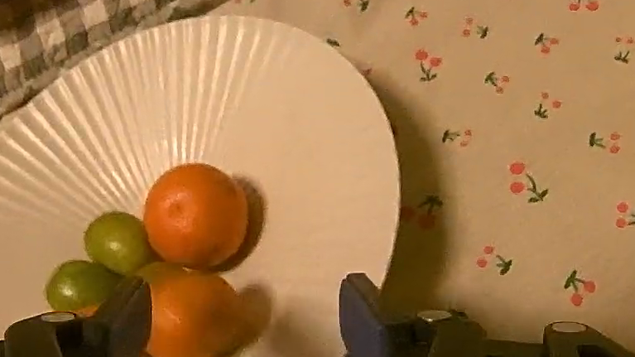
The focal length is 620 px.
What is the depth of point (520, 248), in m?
0.205
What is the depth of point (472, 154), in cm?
23.6
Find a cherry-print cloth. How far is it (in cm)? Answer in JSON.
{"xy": [633, 142], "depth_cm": 20.7}
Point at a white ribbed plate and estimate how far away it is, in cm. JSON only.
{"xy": [252, 97], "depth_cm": 26.7}
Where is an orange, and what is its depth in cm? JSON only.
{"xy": [196, 209], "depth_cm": 23.0}
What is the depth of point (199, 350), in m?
0.197
